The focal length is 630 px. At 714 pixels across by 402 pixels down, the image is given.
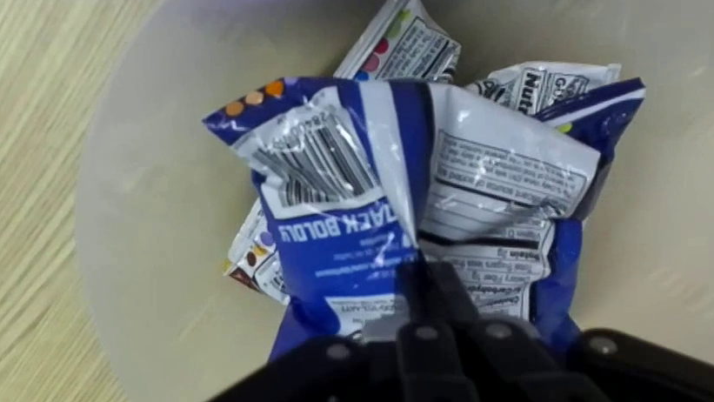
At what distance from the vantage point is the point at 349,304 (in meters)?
0.182

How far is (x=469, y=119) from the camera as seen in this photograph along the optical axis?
17.6 cm

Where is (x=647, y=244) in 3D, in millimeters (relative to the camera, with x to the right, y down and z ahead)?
(110, 17, 250)

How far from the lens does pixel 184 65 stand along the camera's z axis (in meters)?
0.183

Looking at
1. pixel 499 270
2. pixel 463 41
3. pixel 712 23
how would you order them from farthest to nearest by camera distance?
pixel 463 41, pixel 499 270, pixel 712 23

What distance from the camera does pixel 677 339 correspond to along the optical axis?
260 millimetres

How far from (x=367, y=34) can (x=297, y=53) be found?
0.035 m

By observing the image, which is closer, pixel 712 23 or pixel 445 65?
pixel 712 23

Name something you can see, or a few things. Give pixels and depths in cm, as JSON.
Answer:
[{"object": "snack bag", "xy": [323, 253], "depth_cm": 18.0}, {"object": "frosted bowl", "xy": [158, 217], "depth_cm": 20.4}]

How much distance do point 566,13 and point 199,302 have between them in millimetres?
166

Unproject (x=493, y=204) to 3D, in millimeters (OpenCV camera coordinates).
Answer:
(38, 1, 182)

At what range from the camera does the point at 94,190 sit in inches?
7.00

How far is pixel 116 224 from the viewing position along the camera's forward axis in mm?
191

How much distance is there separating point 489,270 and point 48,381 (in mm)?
243

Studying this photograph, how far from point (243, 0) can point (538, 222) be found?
0.345 feet

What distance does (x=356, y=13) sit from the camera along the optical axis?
224 millimetres

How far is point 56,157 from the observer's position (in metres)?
0.273

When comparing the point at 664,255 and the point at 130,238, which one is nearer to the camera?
the point at 130,238
